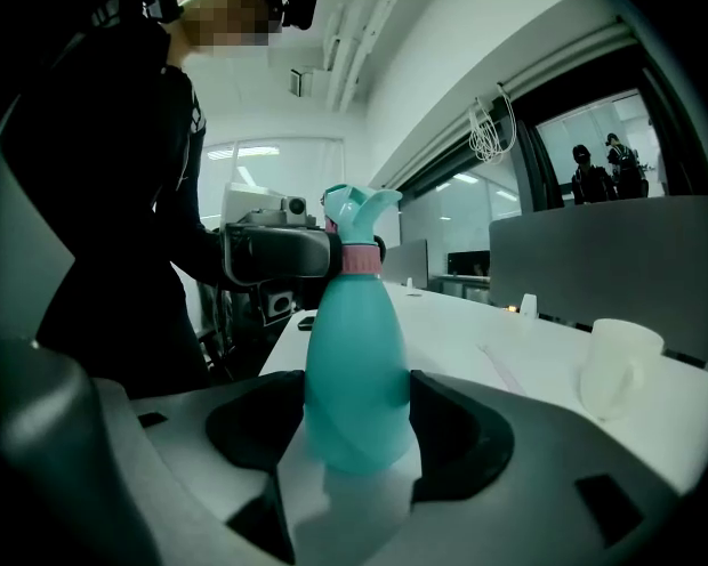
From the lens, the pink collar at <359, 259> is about 8.5 centimeters away.
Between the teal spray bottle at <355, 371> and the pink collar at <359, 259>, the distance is 5.3 centimeters.
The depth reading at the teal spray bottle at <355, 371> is 7.2 centimeters.
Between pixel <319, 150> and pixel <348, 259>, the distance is 212.0 centimeters.
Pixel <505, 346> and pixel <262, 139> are 241.9 centimeters apart.
